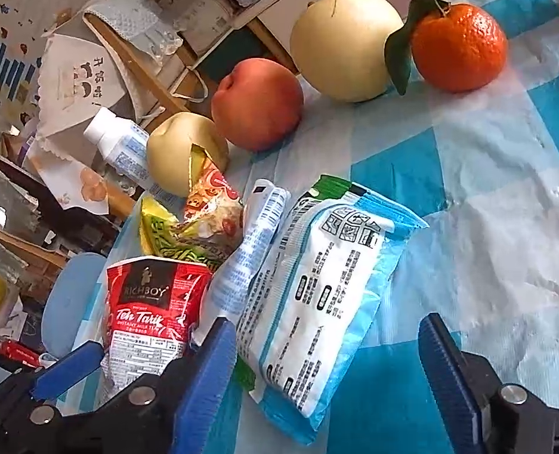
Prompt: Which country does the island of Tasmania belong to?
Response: Tasmania belongs to Australia.

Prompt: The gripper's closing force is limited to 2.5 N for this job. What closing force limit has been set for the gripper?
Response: 2.5 N

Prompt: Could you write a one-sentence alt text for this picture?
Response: A robot gripper hovers over a blue and white checked cloth with snack packets, a bottle and several fruits on it.

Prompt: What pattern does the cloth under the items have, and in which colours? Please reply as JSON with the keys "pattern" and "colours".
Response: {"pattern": "checked", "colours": ["blue", "white"]}

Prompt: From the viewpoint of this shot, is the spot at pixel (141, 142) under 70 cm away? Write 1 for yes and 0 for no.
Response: 1

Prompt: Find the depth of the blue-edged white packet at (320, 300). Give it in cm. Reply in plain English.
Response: From the viewpoint of this photo, the blue-edged white packet at (320, 300) is 14.0 cm away.

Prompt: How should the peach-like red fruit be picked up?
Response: Gently, with a light grip to avoid bruising.

